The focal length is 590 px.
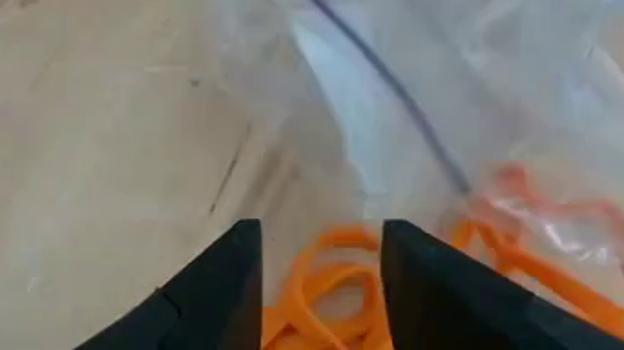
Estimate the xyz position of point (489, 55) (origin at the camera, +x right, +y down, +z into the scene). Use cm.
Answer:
(5.8, -3.9, 19.9)

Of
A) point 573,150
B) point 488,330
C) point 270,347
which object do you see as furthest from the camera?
point 573,150

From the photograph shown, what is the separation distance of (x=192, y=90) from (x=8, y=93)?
0.175 feet

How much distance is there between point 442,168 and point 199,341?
0.419 feet

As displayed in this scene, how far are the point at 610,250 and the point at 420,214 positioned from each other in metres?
0.060

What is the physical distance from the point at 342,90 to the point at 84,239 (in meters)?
0.086

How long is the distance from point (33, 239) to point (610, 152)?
0.177 meters

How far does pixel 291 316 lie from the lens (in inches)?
5.83

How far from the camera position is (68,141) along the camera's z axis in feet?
0.527

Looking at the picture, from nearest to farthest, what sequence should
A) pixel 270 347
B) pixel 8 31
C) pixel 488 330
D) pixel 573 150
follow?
pixel 488 330, pixel 270 347, pixel 8 31, pixel 573 150

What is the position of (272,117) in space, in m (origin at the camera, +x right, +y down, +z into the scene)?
(-0.012, -0.017, 0.177)

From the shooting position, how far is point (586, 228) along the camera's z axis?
0.609 feet

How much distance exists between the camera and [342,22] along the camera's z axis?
19.1 cm

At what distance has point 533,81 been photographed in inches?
7.82

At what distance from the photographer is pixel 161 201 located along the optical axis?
0.160 metres

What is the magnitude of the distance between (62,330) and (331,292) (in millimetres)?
68

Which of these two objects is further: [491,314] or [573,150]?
[573,150]

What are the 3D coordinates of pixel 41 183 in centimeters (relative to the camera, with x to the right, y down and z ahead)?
(-7.4, 0.2, 15.4)

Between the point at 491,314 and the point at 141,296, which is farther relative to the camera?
the point at 141,296

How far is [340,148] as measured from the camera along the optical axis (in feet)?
0.573

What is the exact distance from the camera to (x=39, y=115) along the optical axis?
161 mm

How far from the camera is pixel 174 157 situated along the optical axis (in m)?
0.166
